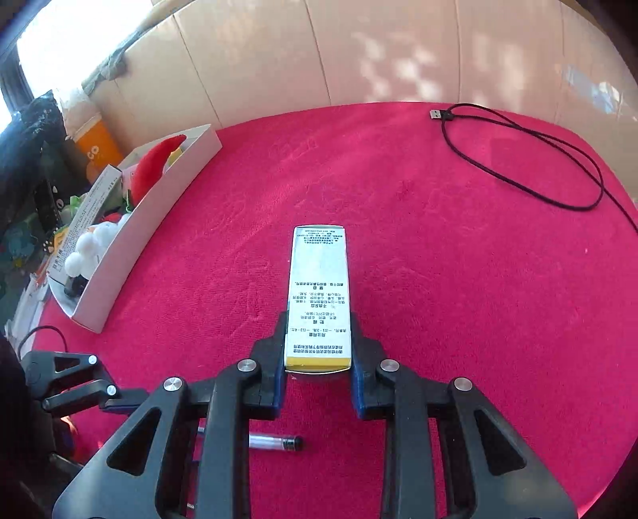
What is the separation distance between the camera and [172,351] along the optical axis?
5.89 inches

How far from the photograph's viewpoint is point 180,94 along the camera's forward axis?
31.1 centimetres

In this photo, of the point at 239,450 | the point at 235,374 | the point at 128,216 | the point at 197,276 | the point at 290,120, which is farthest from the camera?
the point at 290,120

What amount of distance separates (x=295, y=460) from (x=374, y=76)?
16.12 inches

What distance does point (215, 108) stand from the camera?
33.7 centimetres

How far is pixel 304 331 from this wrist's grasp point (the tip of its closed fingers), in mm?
42

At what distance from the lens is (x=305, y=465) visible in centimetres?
9.4

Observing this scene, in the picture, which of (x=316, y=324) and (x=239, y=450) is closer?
(x=239, y=450)

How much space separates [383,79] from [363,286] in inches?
11.95

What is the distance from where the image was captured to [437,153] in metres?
0.20

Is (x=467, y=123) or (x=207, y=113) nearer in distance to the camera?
(x=467, y=123)

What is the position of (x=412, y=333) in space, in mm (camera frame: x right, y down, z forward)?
(53, 39, 122)

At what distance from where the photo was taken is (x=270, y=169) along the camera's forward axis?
9.58 inches

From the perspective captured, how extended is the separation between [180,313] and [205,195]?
0.14 meters

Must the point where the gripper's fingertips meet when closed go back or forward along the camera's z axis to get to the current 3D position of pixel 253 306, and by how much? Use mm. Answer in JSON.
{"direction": "forward", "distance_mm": 27}

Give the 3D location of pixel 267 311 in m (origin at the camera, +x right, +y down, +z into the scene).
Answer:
(-0.031, 0.032, 0.151)

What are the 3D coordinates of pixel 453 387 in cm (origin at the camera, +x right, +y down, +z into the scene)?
(4.5, 4.2, 6.4)

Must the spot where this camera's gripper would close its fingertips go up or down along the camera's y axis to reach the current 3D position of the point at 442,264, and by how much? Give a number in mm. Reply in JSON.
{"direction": "up", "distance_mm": 34}

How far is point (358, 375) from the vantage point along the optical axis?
0.08m

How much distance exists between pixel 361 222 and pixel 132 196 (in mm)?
259

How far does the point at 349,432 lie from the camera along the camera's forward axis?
101mm

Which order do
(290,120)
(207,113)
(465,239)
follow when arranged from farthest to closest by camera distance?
1. (207,113)
2. (290,120)
3. (465,239)

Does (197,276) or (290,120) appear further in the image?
(290,120)

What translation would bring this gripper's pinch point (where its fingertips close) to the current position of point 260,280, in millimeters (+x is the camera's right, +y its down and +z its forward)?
(-39, -23, 37)

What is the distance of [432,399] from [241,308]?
0.13 metres

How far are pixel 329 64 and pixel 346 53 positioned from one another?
0.097 ft

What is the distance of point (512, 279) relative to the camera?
0.12m
